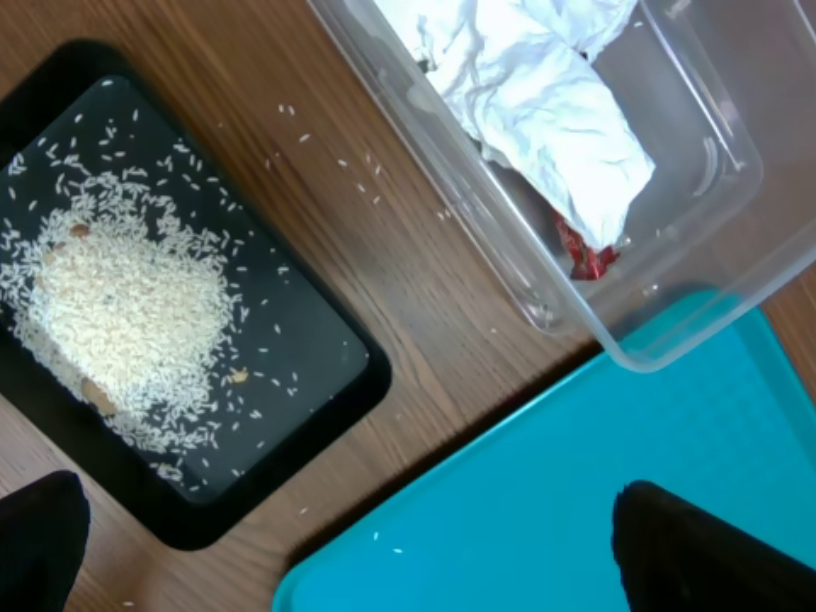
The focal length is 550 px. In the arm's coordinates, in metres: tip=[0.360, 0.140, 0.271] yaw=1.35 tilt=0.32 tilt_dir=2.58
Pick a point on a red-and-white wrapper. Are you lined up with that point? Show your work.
Red-and-white wrapper: at (589, 254)
Going straight down, the gripper lands at: (307, 293)
Error right in the image ≈ 0.166 m
Error up in the image ≈ 0.030 m
Image right, in the arm's axes = (cos(yaw), sin(yaw)) = (cos(1.35), sin(1.35)) = (0.219, 0.976)
Image up, in the arm's axes = (-sin(yaw), cos(yaw)) = (-0.976, 0.219)
Move = error right × image right + error up × image up = 0.166 × (0.219, 0.976) + 0.030 × (-0.976, 0.219) = (0.007, 0.169) m
Goal = tip + move = (0.360, 0.140) + (0.007, 0.169) = (0.367, 0.309) m
Distance to move = √(0.007² + 0.169²) = 0.169 m
Lined up (within 0.02 m)? 0.169 ≥ 0.02, so no
